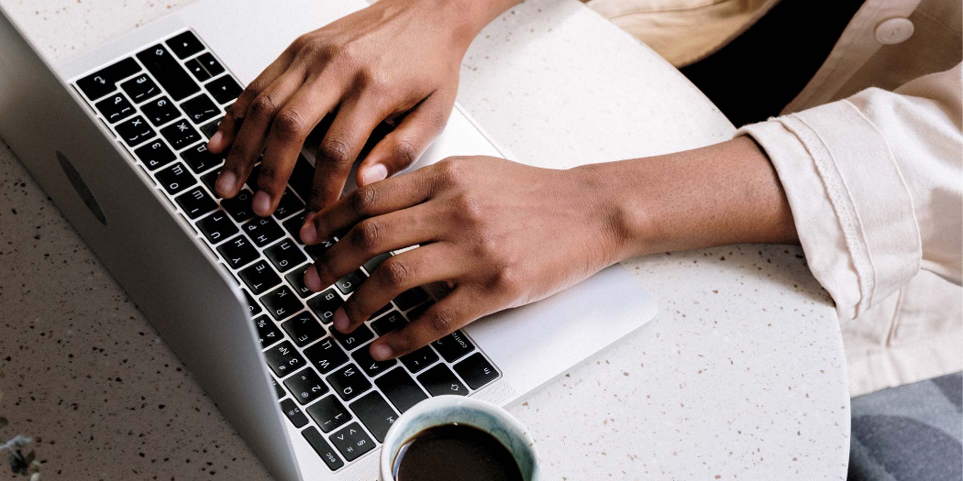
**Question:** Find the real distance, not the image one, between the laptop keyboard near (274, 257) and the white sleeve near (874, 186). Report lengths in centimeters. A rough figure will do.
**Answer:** About 34 cm apart.

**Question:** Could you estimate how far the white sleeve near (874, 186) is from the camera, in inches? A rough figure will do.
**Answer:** Roughly 28 in from the viewpoint.

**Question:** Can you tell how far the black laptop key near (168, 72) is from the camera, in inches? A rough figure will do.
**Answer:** Its depth is about 30 in.

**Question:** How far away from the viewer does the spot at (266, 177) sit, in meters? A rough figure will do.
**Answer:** 0.71 m from the camera.

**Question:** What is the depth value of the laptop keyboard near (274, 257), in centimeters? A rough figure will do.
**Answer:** The camera is 70 cm from the laptop keyboard near (274, 257).

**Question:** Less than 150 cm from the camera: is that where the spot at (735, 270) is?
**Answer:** yep

